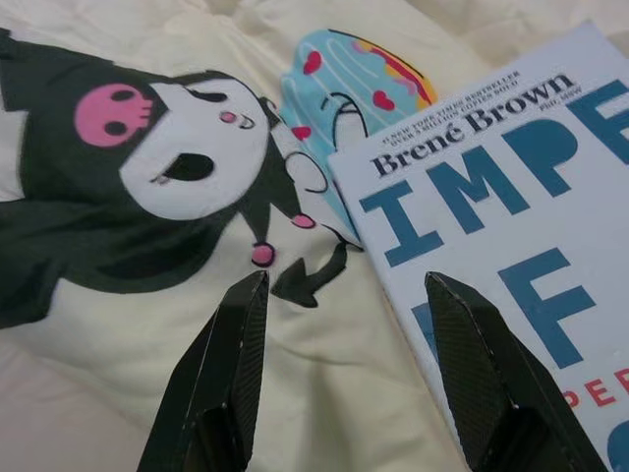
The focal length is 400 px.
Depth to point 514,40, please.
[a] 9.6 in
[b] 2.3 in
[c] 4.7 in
[a]

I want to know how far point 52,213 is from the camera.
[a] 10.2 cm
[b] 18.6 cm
[b]

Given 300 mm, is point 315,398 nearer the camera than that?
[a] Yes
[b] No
[a]

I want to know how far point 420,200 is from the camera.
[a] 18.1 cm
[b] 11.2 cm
[a]

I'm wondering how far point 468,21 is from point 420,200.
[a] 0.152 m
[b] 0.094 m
[a]

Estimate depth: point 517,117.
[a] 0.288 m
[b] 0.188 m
[b]

